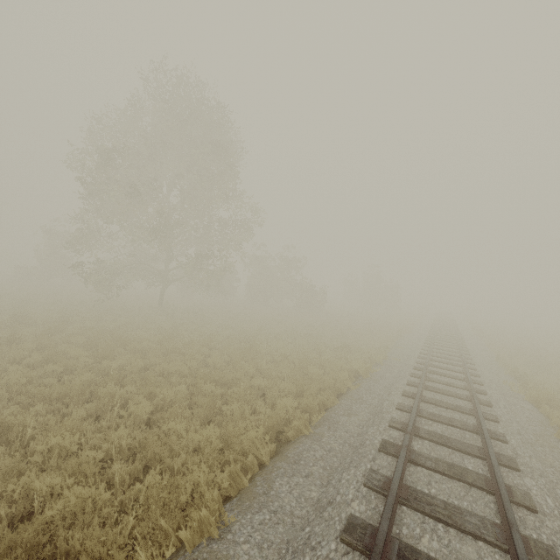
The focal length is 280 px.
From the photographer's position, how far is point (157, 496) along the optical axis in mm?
4328

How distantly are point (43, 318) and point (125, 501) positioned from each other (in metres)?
14.1

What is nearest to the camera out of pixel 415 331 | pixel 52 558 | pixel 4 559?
pixel 4 559

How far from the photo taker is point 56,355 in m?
9.70

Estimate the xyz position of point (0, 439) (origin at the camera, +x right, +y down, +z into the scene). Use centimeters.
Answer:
(-553, 316, 554)

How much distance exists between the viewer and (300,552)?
3527mm

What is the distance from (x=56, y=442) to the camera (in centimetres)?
518

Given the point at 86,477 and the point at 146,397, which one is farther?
the point at 146,397

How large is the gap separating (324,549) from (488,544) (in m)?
2.35

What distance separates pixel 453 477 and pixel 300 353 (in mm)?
8390

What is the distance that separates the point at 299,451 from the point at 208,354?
7.58m

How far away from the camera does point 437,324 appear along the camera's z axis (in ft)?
101

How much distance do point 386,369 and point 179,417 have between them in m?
8.97

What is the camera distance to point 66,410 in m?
6.90

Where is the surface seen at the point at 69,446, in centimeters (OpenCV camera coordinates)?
(-389, 308, 518)

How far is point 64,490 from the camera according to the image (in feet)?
13.3

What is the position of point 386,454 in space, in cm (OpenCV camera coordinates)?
(217, 356, 570)

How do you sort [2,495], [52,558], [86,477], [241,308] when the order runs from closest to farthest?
1. [52,558]
2. [2,495]
3. [86,477]
4. [241,308]

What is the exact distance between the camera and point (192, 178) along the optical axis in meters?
19.2

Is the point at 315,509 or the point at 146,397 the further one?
the point at 146,397
